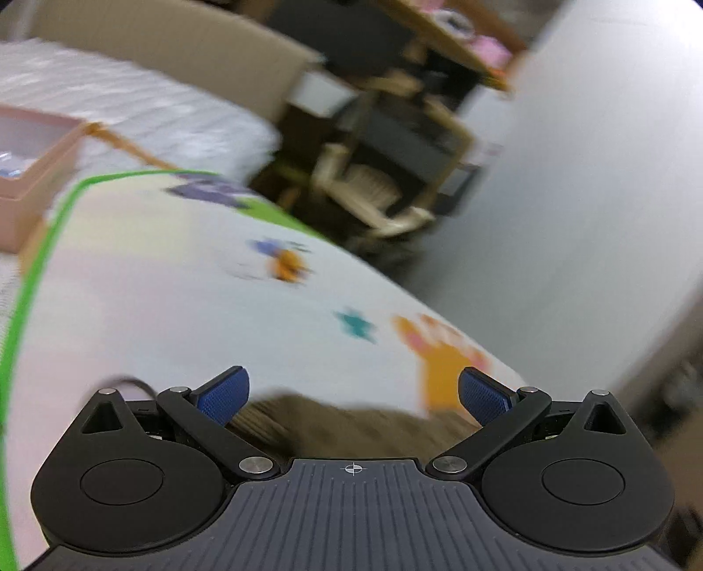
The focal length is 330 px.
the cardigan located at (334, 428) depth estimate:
0.20 m
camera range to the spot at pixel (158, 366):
0.18 m
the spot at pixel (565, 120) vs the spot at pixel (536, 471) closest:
The spot at pixel (536, 471)
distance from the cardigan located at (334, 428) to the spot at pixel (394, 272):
1.62 m
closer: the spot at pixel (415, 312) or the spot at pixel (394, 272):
The spot at pixel (415, 312)
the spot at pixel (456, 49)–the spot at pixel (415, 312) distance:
1.70 m
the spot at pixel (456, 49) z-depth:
1.38 m
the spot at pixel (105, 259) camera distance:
0.21 m
